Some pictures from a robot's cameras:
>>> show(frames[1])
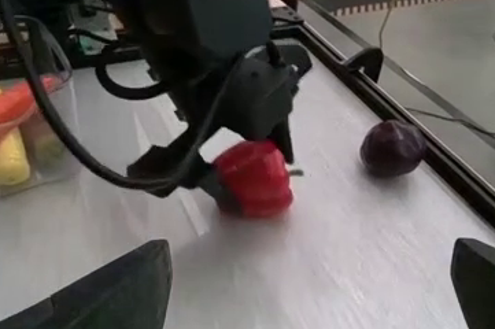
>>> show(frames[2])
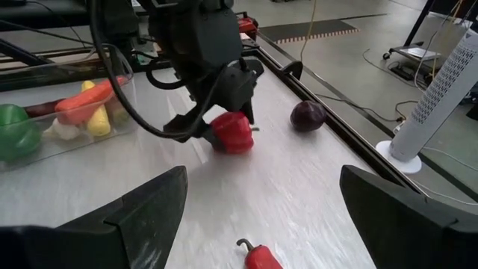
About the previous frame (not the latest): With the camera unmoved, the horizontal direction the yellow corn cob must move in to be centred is right.
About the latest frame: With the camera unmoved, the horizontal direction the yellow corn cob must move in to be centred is right.
